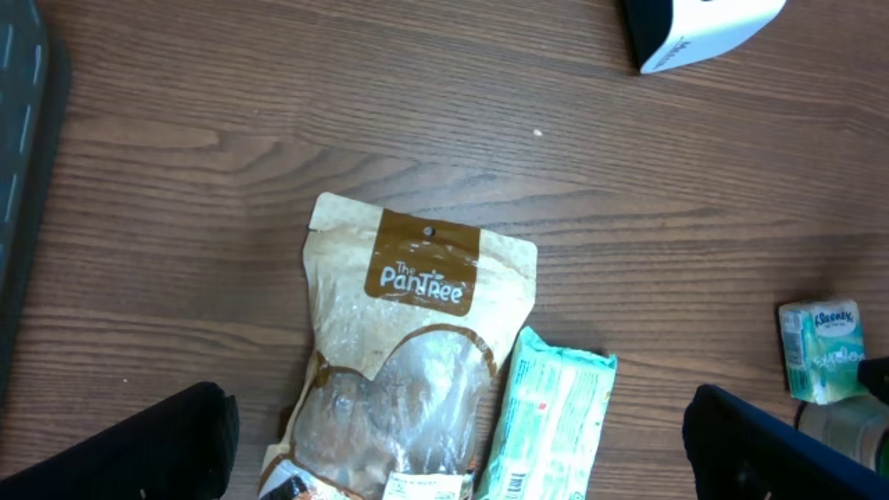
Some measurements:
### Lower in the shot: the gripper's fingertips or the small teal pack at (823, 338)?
the gripper's fingertips

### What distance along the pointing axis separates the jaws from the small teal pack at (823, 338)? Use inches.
8.2

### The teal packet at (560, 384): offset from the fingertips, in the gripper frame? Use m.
right 0.076, down 0.142, forward 0.163

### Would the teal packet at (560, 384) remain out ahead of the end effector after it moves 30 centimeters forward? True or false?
false

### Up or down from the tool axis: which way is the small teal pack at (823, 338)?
down

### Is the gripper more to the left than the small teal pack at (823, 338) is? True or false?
true

